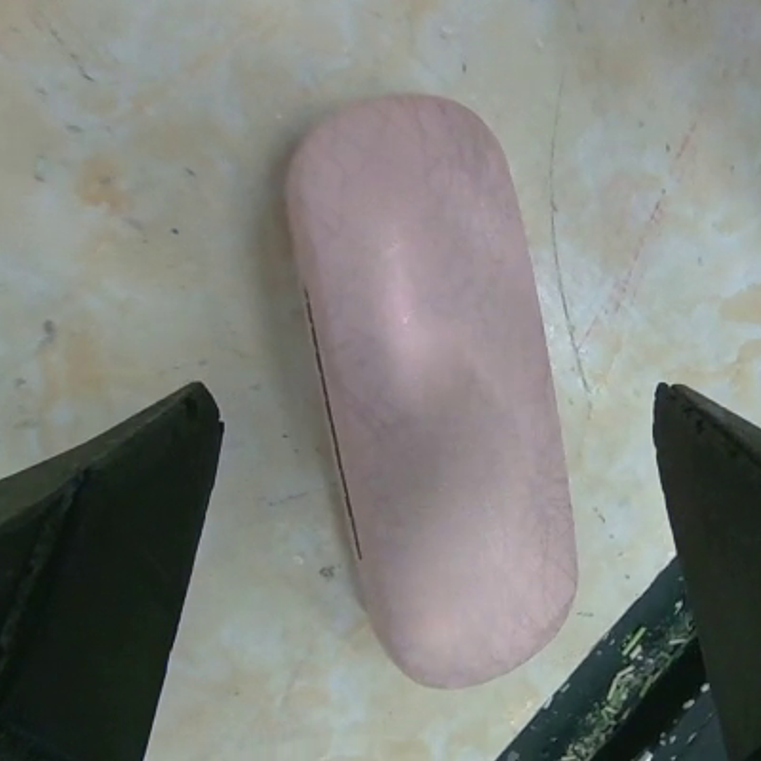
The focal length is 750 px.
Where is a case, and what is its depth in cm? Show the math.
Position in the image: (423, 387)
Opposite edges: (380, 98), (494, 675)
Apparent size = √((494 − 380)² + (675 − 98)²) = 588 px
Real size ≈ 15.4 cm
Depth = focal length × real size ÷ apparent size = 750 × 15.4 ÷ 588 = 19.6 cm
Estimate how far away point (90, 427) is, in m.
0.195
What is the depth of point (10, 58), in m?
0.187
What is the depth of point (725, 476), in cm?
11.1
